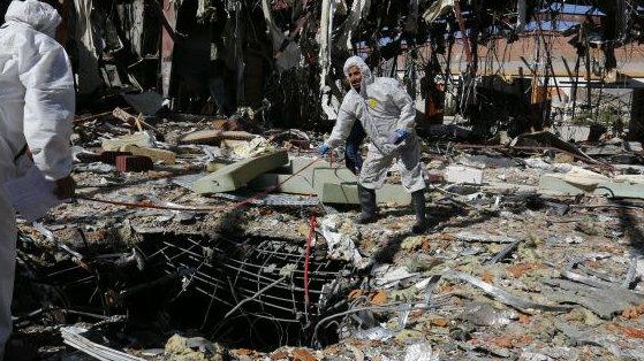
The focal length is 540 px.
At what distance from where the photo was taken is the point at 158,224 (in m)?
4.98

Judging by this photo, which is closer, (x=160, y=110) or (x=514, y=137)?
(x=160, y=110)

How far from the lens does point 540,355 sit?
9.97 feet

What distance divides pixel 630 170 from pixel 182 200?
7.14 metres

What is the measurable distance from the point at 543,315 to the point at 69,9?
8630mm

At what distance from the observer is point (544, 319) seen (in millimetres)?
3489

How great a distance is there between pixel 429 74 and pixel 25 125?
397 inches

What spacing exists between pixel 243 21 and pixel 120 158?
5.67 m

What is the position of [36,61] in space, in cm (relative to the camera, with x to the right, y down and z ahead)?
(-129, -54, 233)

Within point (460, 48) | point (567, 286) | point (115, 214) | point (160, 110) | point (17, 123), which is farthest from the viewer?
point (460, 48)

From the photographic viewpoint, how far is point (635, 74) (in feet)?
89.6

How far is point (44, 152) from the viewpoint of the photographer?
7.40 feet

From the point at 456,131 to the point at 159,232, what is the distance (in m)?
8.72

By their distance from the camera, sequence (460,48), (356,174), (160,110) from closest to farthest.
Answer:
(356,174) < (160,110) < (460,48)

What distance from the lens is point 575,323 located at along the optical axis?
3.44m

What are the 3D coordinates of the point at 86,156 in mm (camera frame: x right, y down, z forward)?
(-3073, -308, 6846)

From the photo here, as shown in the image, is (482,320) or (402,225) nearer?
(482,320)

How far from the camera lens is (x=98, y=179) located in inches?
242

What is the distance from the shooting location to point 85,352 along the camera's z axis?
8.72ft

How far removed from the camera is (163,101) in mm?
10618

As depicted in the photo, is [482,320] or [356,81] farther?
[356,81]

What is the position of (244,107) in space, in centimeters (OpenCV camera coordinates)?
(-168, -158, 1157)

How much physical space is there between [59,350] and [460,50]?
21146mm
